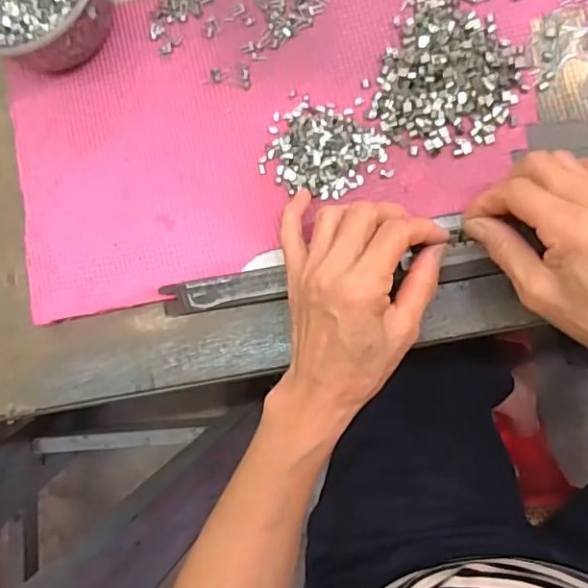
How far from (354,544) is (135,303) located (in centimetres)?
31.6

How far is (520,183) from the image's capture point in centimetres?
29.4

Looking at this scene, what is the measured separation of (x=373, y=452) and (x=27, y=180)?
389 mm

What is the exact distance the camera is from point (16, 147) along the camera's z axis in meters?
0.419

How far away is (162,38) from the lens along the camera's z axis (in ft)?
1.332

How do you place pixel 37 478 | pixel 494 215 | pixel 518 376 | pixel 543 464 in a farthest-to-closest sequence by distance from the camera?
pixel 37 478, pixel 518 376, pixel 543 464, pixel 494 215

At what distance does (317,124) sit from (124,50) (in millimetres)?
155

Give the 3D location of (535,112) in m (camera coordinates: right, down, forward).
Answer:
(0.159, -0.118, 0.356)

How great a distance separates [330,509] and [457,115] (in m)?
0.391

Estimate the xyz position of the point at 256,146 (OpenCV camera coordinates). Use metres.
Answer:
(-0.025, -0.101, 0.385)

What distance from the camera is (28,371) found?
0.408 meters

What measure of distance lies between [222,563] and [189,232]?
0.690ft

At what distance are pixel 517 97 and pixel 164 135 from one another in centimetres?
24.0

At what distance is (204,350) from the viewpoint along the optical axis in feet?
1.265

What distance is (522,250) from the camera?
301 mm

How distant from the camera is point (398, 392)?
55.8 cm

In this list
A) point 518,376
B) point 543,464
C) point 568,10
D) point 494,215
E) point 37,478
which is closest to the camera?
point 494,215

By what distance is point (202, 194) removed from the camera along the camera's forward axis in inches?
15.27

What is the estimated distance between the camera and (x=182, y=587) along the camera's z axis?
0.338 m

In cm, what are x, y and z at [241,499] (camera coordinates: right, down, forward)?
(-3.0, 12.3, 33.2)

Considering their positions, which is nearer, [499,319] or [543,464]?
[499,319]

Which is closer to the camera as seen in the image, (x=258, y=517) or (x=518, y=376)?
(x=258, y=517)
